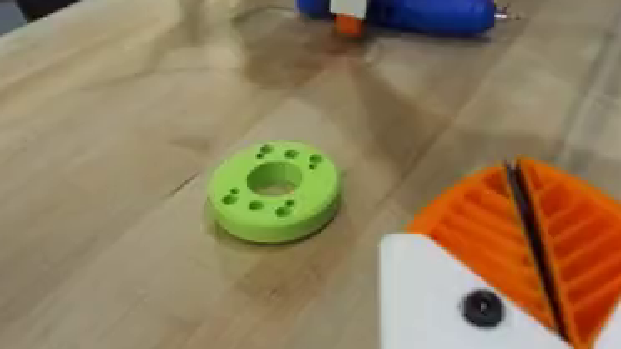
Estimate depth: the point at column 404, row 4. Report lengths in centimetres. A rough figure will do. 60 centimetres.
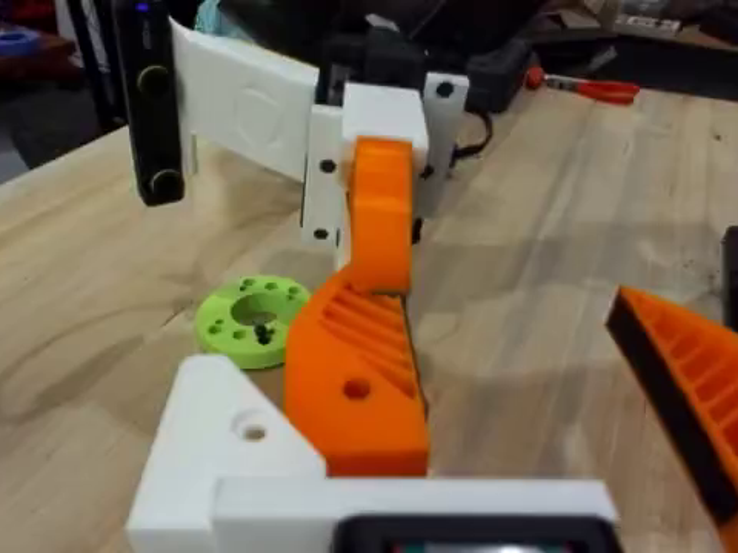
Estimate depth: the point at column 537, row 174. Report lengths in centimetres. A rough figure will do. 65 centimetres.
